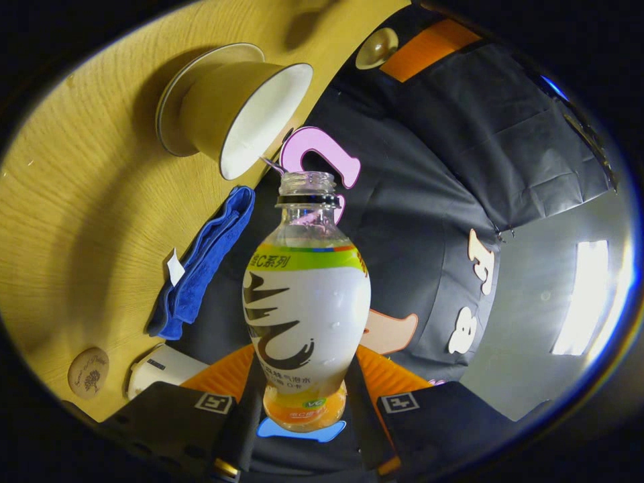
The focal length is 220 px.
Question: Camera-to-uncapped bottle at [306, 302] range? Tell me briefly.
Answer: 8.0 centimeters, roughly.

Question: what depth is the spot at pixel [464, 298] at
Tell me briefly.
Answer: It's about 80.5 centimeters away.

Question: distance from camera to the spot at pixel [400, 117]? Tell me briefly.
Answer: 64.7 centimeters or so.

